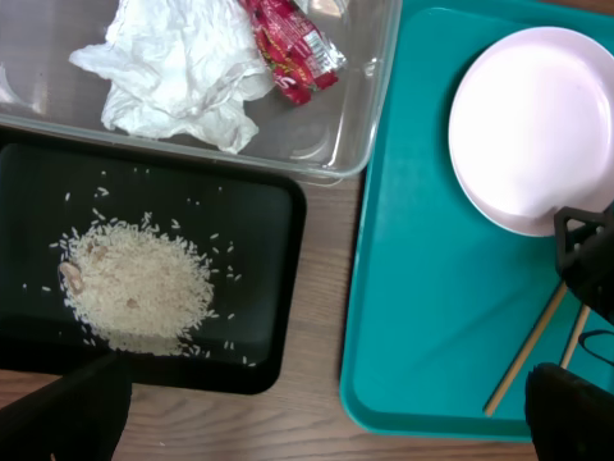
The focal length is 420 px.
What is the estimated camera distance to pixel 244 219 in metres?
0.378

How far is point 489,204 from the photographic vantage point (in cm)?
38.4

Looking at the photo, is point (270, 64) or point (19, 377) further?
point (19, 377)

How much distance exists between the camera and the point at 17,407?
0.228 feet

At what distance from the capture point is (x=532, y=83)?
1.234ft

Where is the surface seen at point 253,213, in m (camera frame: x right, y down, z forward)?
(-0.047, -0.015, 0.378)

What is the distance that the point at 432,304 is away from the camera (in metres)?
0.395

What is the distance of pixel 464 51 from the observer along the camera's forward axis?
1.232ft

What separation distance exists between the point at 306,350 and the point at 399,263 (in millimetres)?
121

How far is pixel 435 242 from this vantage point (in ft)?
1.280

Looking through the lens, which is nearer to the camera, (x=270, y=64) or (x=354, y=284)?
(x=270, y=64)

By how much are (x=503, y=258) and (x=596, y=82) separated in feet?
0.611

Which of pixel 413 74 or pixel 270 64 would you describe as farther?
pixel 413 74

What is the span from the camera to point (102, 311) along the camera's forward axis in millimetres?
377

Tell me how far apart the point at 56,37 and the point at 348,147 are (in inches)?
10.17

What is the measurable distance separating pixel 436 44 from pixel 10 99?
368 mm

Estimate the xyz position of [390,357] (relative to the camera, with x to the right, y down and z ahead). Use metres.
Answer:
(0.082, 0.124, 0.398)
